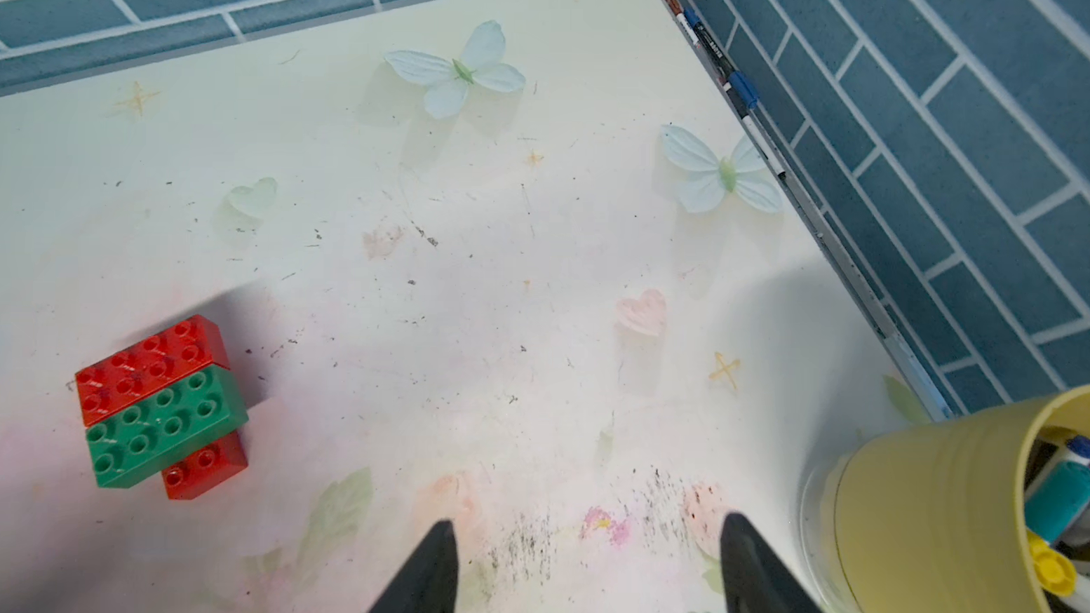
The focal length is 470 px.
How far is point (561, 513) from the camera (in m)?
0.290
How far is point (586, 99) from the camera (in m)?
0.424
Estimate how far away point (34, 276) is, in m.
0.324
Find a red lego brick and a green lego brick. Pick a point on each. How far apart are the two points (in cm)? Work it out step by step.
Red lego brick: pixel (186, 348), depth: about 27.8 cm
Green lego brick: pixel (195, 412), depth: about 26.4 cm
Gap in the image plane: about 3.6 cm
Depth gap = 27.8 - 26.4 = 1.4 cm
Total distance = sqrt(gap in the image plane^2 + depth gap^2) = sqrt(3.6^2 + 1.4^2) = 3.9 cm
